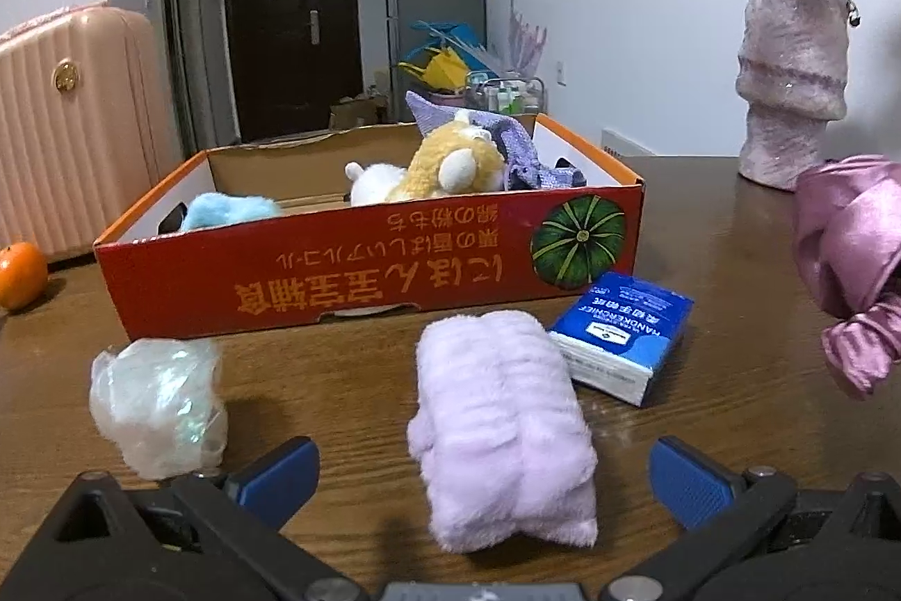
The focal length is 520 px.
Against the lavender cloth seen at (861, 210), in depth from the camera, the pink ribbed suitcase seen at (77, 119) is farther.
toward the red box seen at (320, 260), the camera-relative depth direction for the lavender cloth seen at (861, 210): farther
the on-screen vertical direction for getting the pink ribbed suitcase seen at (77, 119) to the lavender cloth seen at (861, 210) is down
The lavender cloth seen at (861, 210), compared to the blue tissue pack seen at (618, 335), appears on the right side in the image.
